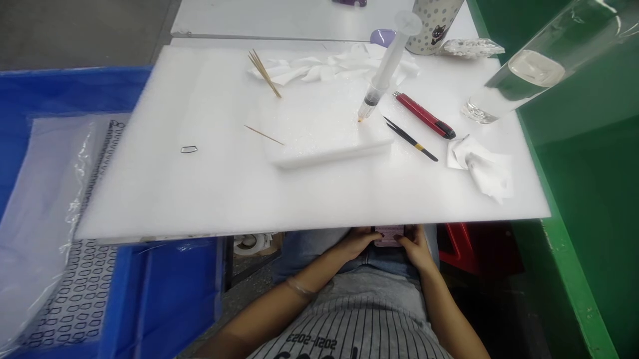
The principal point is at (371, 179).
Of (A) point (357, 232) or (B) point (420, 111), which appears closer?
(B) point (420, 111)

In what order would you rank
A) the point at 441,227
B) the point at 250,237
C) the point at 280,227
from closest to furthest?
the point at 280,227 → the point at 441,227 → the point at 250,237

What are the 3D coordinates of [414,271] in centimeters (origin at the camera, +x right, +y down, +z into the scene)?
(9.1, 25.8, 33.4)

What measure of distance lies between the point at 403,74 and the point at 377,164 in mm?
212

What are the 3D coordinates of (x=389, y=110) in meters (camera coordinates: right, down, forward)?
(0.030, -0.148, 0.256)

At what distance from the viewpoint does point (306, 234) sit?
11.84 inches

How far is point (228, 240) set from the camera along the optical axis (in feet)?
1.409

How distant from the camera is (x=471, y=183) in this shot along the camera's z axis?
0.229 meters

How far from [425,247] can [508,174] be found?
0.233 metres

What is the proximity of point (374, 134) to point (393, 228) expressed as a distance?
28.4cm

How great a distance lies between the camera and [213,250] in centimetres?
37.7

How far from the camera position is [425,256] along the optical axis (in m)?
0.310

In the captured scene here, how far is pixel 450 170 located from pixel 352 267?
0.303 metres

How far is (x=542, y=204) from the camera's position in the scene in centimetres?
23.4

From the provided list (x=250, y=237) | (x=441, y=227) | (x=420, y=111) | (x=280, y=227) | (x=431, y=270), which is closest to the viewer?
(x=280, y=227)

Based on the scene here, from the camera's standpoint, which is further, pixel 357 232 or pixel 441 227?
pixel 441 227

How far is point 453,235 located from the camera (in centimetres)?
55.7

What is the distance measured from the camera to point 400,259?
35.2 centimetres

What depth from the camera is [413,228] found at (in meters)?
0.361

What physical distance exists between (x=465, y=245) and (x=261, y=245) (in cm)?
79.4

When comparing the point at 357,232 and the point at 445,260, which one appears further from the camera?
the point at 445,260

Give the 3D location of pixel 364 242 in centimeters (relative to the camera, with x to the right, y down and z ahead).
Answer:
(-1.3, 16.3, 30.7)

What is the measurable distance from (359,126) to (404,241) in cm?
29.1
